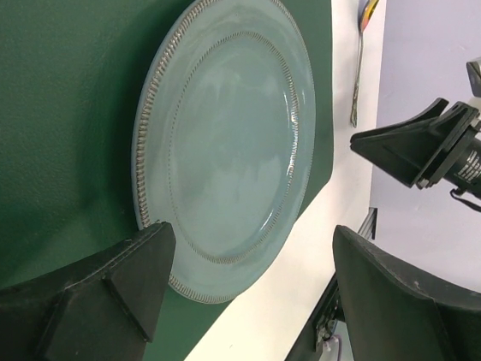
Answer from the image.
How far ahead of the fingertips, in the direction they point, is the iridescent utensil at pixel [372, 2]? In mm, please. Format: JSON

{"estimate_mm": 403}

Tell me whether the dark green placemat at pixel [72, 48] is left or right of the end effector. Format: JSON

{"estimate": "left"}

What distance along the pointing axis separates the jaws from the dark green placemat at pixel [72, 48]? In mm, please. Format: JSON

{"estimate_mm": 53}

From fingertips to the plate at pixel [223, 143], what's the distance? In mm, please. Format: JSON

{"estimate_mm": 101}

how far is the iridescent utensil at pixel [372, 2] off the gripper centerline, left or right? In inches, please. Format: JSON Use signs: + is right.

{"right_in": 5.8}

